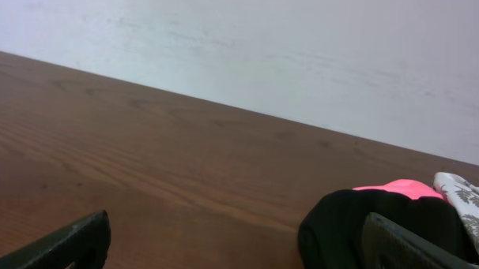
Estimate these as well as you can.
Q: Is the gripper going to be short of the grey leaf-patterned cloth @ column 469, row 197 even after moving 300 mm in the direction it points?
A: no
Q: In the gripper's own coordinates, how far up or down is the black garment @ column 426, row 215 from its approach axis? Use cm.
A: 12.1 cm down
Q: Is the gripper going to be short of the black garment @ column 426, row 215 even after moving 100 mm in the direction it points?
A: yes
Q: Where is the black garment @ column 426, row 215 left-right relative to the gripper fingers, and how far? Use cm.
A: 20.8 cm right
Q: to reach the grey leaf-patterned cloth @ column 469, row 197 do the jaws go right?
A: yes
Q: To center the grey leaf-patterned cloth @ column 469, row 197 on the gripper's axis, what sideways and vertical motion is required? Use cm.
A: 27.8 cm right and 12.0 cm down
